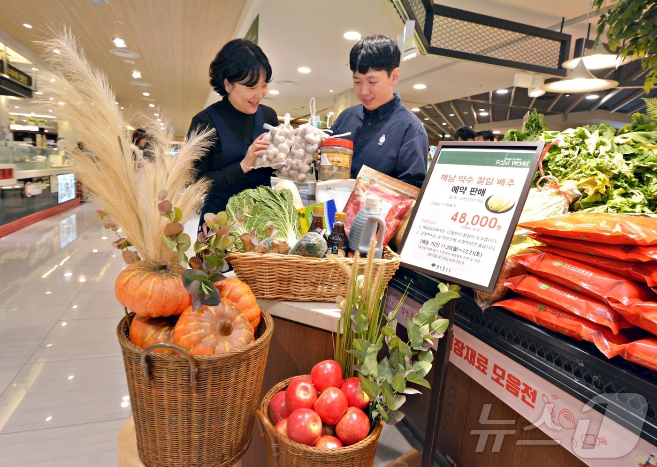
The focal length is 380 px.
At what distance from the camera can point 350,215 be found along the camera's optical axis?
1391 millimetres

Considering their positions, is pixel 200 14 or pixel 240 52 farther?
pixel 200 14

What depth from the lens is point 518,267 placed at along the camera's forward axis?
104cm

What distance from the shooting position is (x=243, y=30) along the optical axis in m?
6.04

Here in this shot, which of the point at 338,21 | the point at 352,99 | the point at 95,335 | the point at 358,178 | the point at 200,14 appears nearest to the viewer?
the point at 358,178

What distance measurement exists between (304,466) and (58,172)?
9.62 m

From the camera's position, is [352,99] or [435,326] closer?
[435,326]

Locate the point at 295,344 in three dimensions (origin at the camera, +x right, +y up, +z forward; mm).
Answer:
(-110, -376, 1280)

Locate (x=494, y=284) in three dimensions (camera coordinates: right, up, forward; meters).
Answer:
(0.39, -0.12, 0.90)

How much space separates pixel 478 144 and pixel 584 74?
2.75 m

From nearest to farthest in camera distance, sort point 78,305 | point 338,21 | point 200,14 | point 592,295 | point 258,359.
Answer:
1. point 592,295
2. point 258,359
3. point 78,305
4. point 338,21
5. point 200,14

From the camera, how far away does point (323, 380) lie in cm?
97

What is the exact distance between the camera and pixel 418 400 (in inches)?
58.4

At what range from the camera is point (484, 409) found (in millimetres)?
1137

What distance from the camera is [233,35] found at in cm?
687

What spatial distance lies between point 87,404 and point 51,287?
6.90ft

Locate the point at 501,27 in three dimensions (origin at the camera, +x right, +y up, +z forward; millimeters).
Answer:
(1482, 1763, 3248)

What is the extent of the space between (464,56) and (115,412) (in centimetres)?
354

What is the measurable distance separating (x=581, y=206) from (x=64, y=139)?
1442mm

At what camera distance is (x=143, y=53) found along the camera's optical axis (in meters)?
8.21

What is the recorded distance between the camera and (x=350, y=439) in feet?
2.97

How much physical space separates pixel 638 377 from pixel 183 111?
62.8ft
